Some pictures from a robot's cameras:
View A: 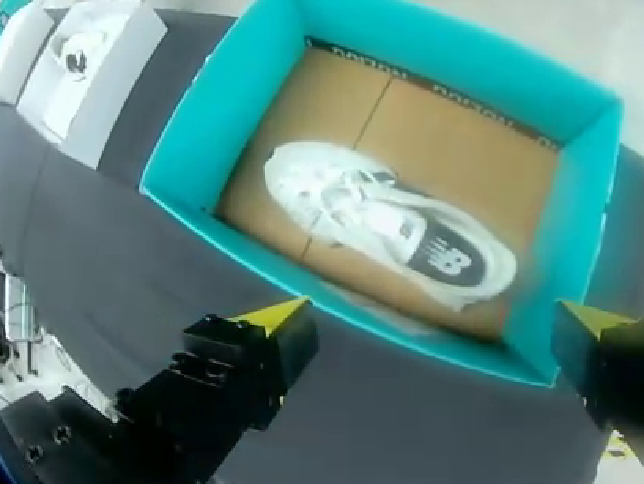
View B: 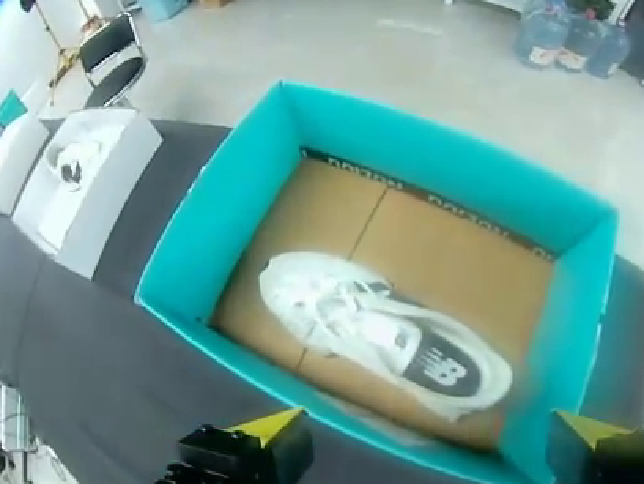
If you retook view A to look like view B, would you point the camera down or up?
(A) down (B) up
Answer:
B
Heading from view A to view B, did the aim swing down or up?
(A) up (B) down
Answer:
A
